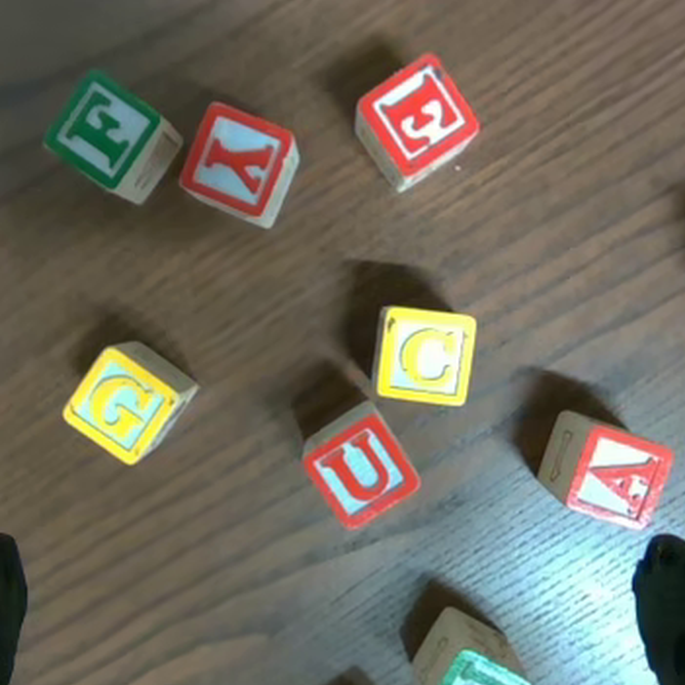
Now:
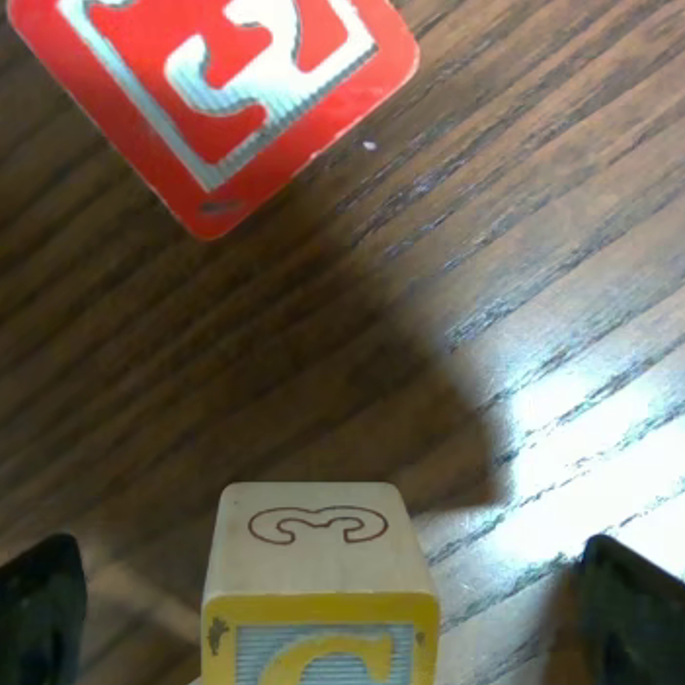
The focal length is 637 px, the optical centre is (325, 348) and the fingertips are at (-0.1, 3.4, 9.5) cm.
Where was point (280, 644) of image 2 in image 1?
[413, 333]
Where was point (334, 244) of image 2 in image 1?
[441, 205]
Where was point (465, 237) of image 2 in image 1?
[496, 207]
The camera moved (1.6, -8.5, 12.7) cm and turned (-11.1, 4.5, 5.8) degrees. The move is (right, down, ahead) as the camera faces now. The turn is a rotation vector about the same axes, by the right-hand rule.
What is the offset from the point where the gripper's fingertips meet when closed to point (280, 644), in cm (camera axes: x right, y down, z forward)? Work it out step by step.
In image 1: (413, 333)
Lens distortion: small
Corrected for the turn = (413, 333) rotated by (11.1, -4.5, -5.8) degrees = (356, 202)
Parallax in y = 202 - 644 = -442 px
Pixels from centre = 202 - 348 = -146 px
Depth = (focal length · move down - pixels from centre · move ahead) / parallax = (637 · (-8.5) - (-146) · 12.7) / (-442) = (-5414.5 - (-1854.2)) / (-442) = -3560.3 / (-442) = 8.1 cm
Right of the camera = (x - centre x) · depth / focal length = (280 - 325) · 8.1 / 637 = -0.6 cm
Down from the camera = (y - centre y) · depth / focal length = (644 - 348) · 8.1 / 637 = 3.8 cm
From the fingertips = (right, down, depth) - fingertips = (-0.6, 3.8, 8.1) - (-0.1, 3.4, 9.5) = (-0.5, 0.4, -1.4) cm
Between the fingers? yes
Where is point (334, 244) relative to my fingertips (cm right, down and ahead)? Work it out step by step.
In image 1: (441, 205)
Lens distortion: small
Corrected for the turn = (441, 205) rotated by (11.1, -4.5, -5.8) degrees = (374, 61)
Parallax in y = 61 - 244 = -183 px
Pixels from centre = 61 - 348 = -287 px
Depth = (focal length · move down - pixels from centre · move ahead) / parallax = (637 · (-8.5) - (-287) · 12.7) / (-183) = (-5414.5 - (-3644.9)) / (-183) = -1769.6 / (-183) = 9.7 cm
Right of the camera = (x - centre x) · depth / focal length = (334 - 325) · 9.7 / 637 = 0.1 cm
Down from the camera = (y - centre y) · depth / focal length = (244 - 348) · 9.7 / 637 = -1.6 cm
From the fingertips = (right, down, depth) - fingertips = (0.1, -1.6, 9.7) - (-0.1, 3.4, 9.5) = (0.2, -5.0, 0.2) cm
Between the fingers? no
